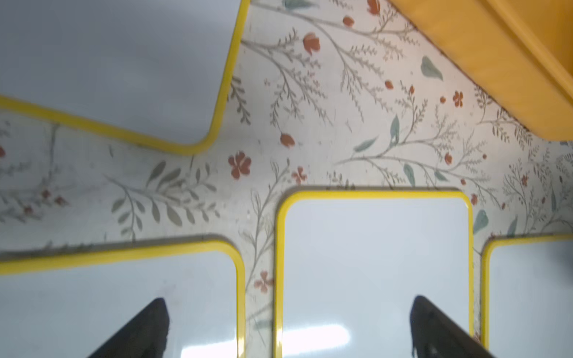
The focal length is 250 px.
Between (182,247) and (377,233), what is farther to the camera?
(377,233)

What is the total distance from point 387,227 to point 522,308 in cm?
22.7

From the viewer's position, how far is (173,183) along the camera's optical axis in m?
0.154

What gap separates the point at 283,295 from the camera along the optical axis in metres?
0.181

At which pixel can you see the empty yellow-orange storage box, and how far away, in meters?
[505, 47], 0.194 meters

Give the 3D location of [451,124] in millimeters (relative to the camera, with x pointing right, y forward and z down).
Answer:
(168, 247, -52)

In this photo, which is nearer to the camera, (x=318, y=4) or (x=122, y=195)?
(x=122, y=195)

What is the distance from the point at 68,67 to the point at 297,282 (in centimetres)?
18.9

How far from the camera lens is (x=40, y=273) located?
0.428 ft

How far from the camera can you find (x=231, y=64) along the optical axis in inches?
6.46

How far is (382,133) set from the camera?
214 millimetres

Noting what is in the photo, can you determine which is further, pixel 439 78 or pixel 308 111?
pixel 439 78

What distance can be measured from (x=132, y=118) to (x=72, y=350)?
4.84 inches

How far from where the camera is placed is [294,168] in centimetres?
18.4

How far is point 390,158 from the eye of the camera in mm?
218

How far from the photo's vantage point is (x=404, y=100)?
22.3 centimetres

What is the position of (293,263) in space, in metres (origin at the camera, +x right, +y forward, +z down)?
(0.006, 0.184, 0.059)

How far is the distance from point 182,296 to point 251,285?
0.044m
